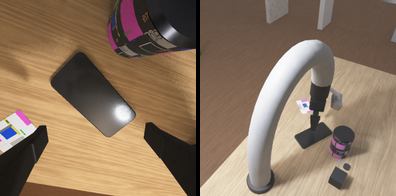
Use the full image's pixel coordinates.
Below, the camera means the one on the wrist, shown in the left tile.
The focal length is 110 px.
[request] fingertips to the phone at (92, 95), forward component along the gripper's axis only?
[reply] Approximately 7.9 cm
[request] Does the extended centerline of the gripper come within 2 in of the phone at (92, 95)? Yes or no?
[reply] Yes
